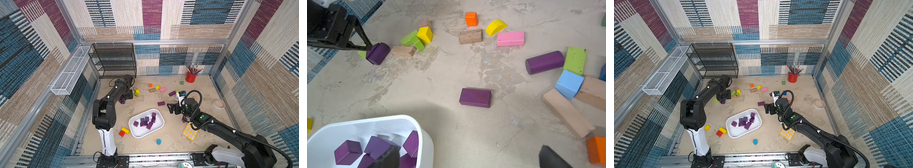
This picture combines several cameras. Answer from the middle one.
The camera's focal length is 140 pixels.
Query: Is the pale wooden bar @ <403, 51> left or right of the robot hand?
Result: left
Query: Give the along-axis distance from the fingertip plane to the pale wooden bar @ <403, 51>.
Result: 325 millimeters
